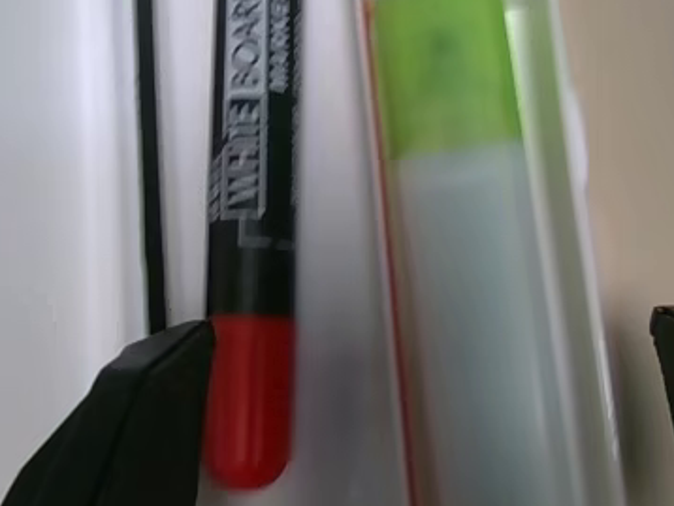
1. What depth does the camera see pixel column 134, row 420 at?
approximately 0.090 m
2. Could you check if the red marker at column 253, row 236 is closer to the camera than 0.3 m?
yep
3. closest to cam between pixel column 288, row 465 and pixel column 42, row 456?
pixel column 42, row 456
